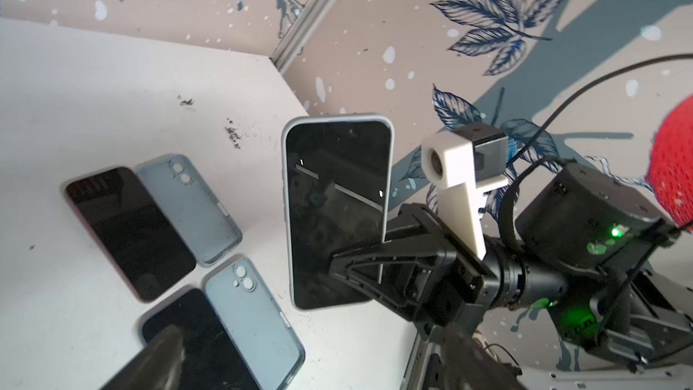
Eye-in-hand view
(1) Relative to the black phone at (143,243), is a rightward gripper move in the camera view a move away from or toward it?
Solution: Away from.
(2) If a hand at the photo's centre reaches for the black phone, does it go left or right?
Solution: Left.
